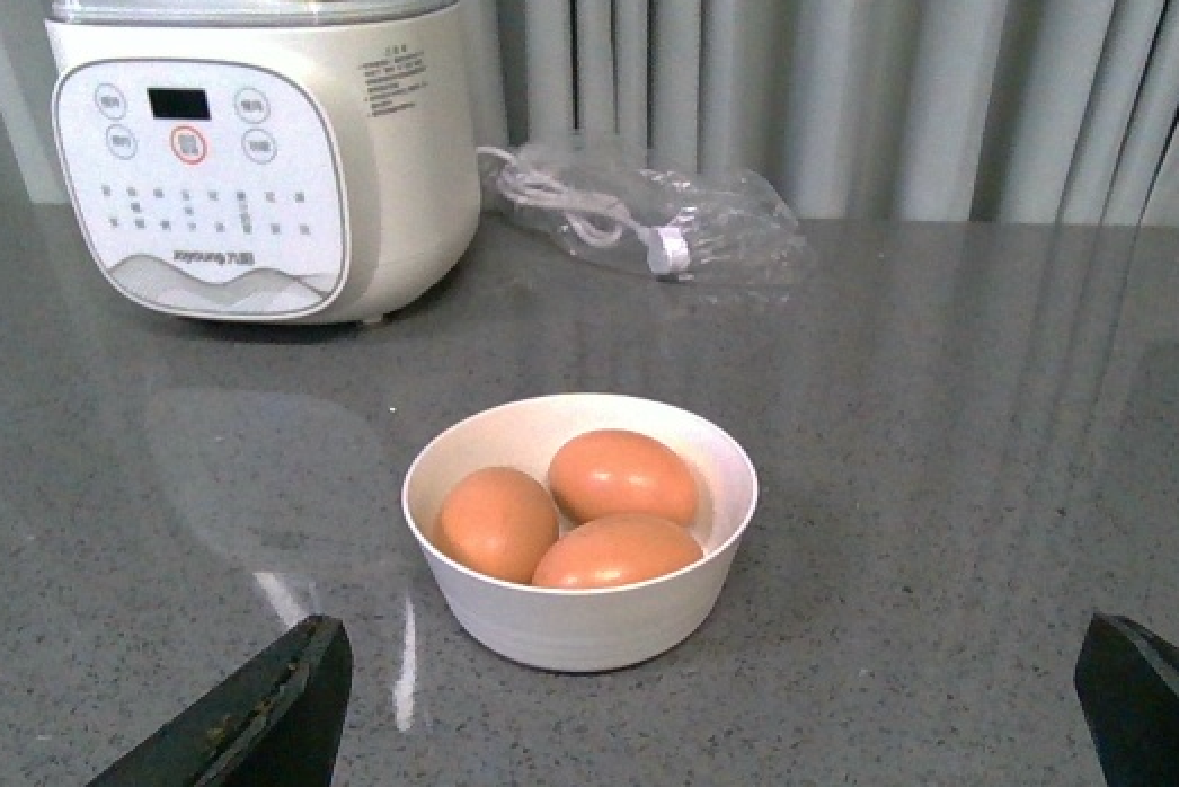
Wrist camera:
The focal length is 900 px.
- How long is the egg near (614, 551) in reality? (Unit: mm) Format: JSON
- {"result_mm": 50}
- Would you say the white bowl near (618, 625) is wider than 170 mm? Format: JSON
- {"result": false}
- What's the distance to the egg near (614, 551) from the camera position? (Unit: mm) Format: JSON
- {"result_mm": 279}
